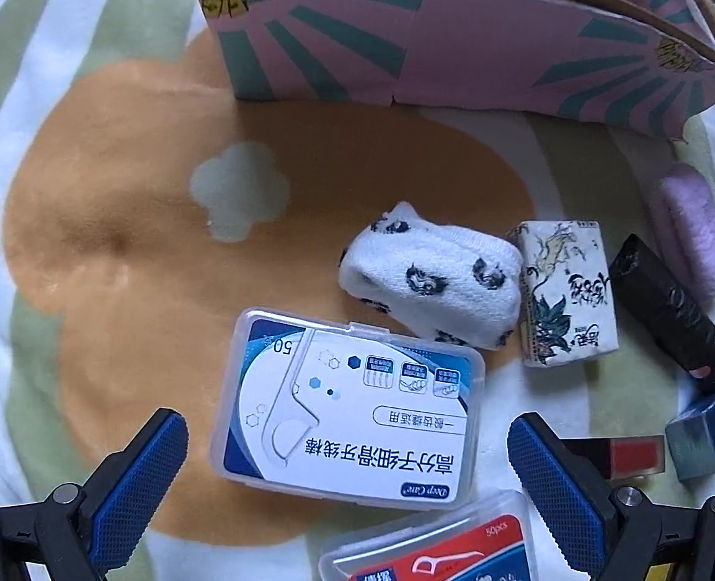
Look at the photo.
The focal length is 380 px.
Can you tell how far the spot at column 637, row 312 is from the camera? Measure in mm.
Looks like 165 millimetres.
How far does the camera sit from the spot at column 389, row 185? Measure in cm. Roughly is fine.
Its depth is about 17 centimetres.
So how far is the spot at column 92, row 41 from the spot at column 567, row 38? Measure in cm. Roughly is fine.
28 centimetres or so.
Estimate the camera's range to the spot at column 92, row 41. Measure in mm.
Maybe 171 millimetres.
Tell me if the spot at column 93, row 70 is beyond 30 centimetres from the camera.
Nope.
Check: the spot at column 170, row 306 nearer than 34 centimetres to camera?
Yep.
